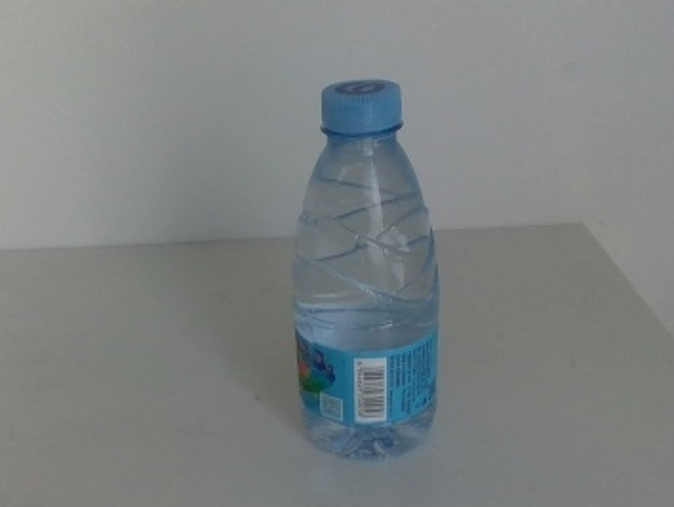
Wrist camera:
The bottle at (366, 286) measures 6 cm across.
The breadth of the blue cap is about 3 cm.
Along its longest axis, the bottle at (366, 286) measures 17 cm.
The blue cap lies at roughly 32 cm from the camera.
